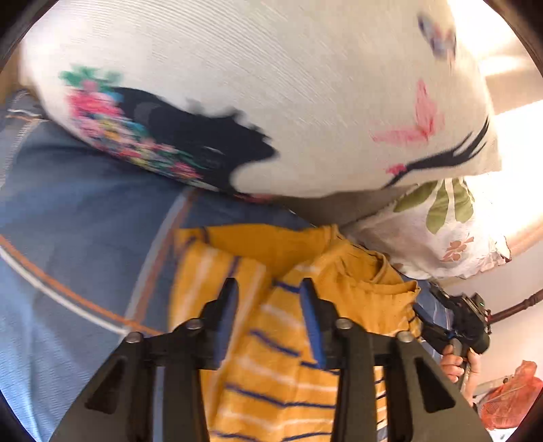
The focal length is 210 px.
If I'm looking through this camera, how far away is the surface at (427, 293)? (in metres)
The depth is 0.406 m.
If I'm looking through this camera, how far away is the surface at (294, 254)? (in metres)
The depth is 0.216 m.
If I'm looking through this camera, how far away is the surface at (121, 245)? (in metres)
The depth is 0.137 m.
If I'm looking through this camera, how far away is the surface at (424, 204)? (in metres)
The depth is 0.205 m.
